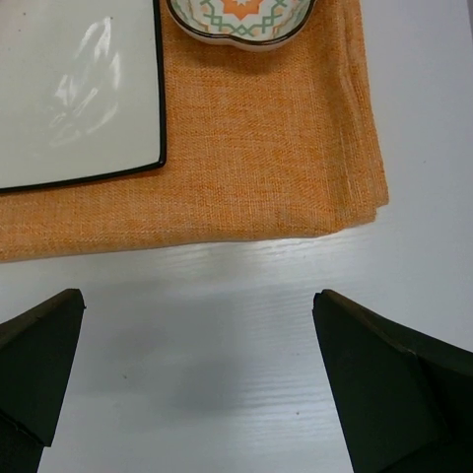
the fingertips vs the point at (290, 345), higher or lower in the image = Higher
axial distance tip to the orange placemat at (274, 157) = 115 mm
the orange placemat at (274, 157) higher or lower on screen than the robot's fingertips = Higher
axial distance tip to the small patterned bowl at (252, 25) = 182 mm
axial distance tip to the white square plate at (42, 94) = 151 mm
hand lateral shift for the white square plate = Left by 99 mm
